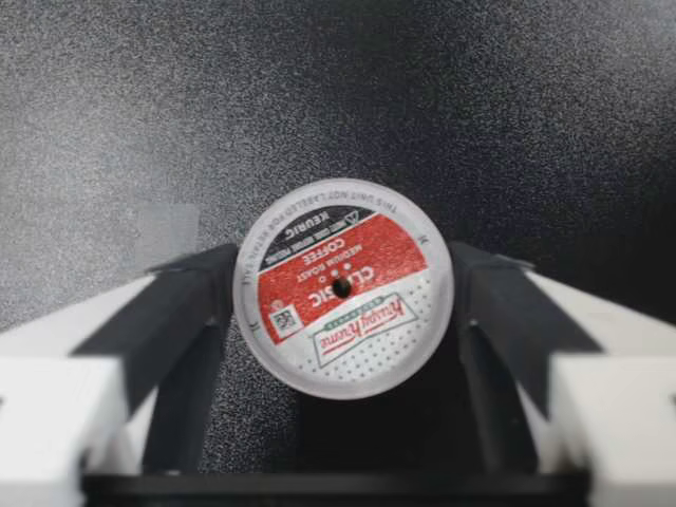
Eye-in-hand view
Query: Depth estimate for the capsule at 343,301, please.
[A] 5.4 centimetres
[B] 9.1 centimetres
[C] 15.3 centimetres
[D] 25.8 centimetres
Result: C
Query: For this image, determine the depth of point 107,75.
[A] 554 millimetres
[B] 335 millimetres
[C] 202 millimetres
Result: C
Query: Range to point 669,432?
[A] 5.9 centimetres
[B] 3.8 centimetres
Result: A
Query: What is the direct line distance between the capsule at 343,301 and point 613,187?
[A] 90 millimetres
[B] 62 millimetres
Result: A
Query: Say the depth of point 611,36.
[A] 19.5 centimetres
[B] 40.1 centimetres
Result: A
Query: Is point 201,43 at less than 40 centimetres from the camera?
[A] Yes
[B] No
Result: A
